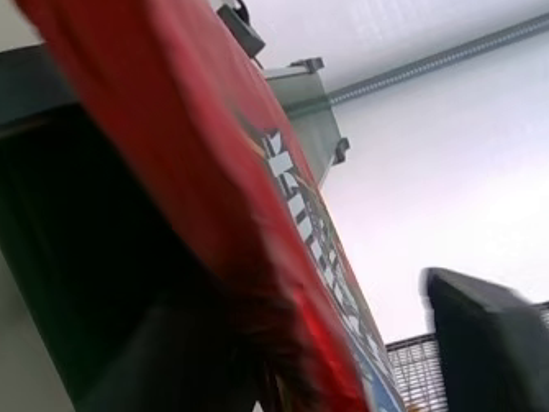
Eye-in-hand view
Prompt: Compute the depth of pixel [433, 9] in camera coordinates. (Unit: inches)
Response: Approx. 34.8 in.

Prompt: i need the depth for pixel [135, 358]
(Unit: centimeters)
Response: Approx. 7.2 cm.

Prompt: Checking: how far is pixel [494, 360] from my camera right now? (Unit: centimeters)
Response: Approx. 7.6 cm.

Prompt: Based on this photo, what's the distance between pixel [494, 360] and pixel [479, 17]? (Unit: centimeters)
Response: Approx. 88.5 cm.

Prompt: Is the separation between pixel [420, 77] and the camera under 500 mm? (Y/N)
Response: N.

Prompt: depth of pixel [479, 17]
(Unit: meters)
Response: Approx. 0.882 m.

